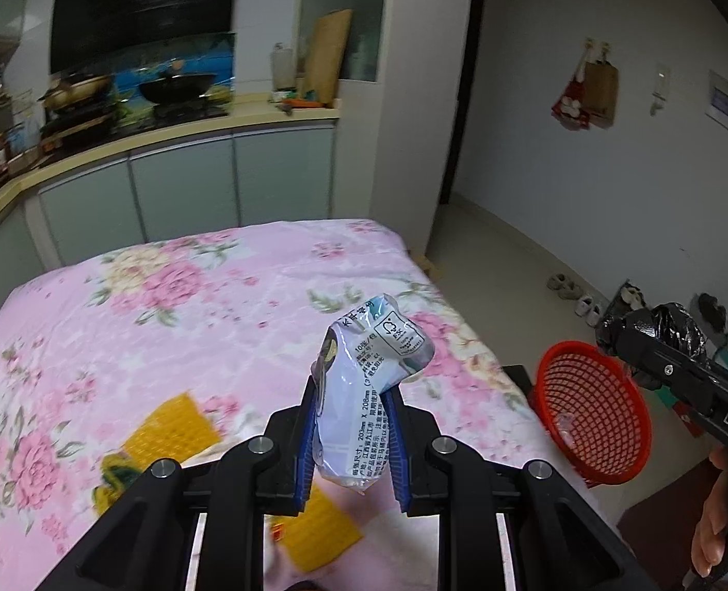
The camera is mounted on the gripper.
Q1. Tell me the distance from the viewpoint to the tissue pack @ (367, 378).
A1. Around 10.0 centimetres.

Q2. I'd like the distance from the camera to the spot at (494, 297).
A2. Around 152.8 centimetres.

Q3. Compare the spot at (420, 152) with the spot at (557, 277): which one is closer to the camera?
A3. The spot at (420, 152).

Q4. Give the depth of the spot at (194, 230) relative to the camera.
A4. Around 100.8 centimetres.

